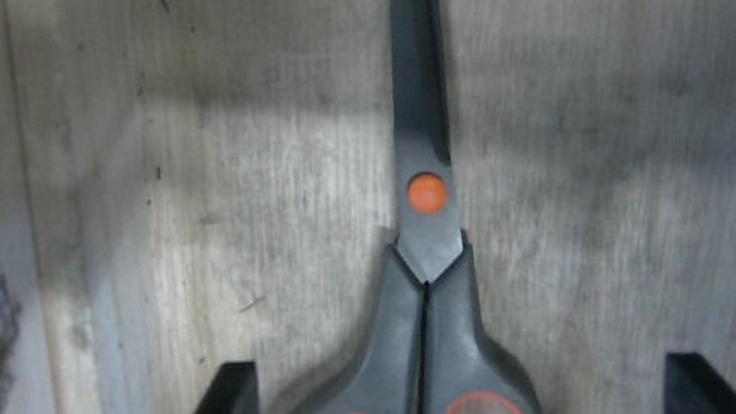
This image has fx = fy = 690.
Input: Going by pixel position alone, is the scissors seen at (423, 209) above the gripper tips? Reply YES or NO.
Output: YES.
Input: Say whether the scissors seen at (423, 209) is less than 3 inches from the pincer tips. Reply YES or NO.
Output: YES.
